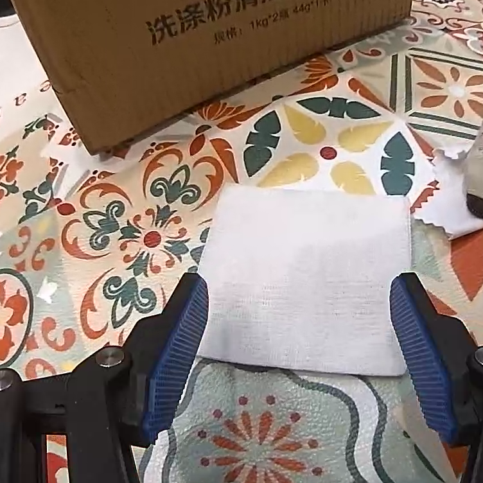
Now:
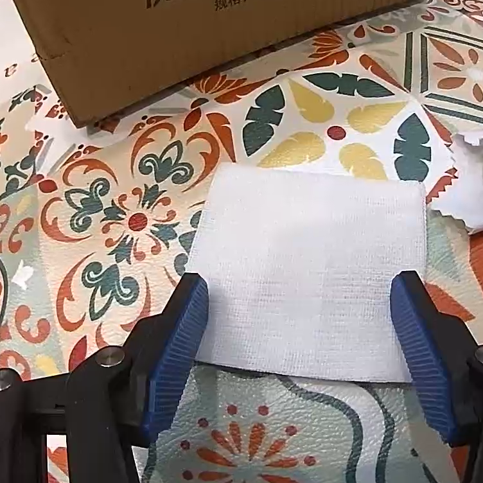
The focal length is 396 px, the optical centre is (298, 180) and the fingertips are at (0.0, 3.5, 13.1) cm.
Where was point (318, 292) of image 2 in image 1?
[314, 294]
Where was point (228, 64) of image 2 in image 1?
[227, 92]
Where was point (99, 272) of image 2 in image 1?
[119, 285]
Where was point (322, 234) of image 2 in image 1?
[317, 244]
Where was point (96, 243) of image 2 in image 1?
[115, 259]
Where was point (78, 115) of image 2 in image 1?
[92, 143]
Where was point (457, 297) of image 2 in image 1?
[440, 295]
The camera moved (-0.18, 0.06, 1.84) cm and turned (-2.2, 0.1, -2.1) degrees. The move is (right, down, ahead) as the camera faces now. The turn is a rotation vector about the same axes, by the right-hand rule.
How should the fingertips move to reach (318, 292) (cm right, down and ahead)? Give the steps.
Match in image 1: (314, 294)
Lens distortion: too large to triangulate
Depth by eye ≈ 12.3 cm
Right of the camera = (x - centre x) * depth / focal length = (318 - 298) * 12.3 / 396 = 0.6 cm
Down from the camera = (y - centre y) * depth / focal length = (292 - 180) * 12.3 / 396 = 3.5 cm
Offset = (right, down, depth) - fingertips = (0.6, 3.5, 12.3) - (0.0, 3.5, 13.1) = (0.6, 0.0, -0.8) cm
Between the fingers? yes
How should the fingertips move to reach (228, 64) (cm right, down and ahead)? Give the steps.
Match in image 1: (227, 92)
Lens distortion: small
Corrected for the turn = (227, 92) rotated by (2.2, -0.1, 2.1) degrees = (229, 73)
Shift in y = 73 - 64 = 9 px, too small to triangulate
Depth by eye ≈ 20.1 cm
Right of the camera ≈ -3.7 cm
Down from the camera ≈ -6.2 cm
Offset = (right, down, depth) - fingertips = (-3.7, -6.2, 20.1) - (0.0, 3.5, 13.1) = (-3.7, -9.7, 7.0) cm
Between the fingers? no
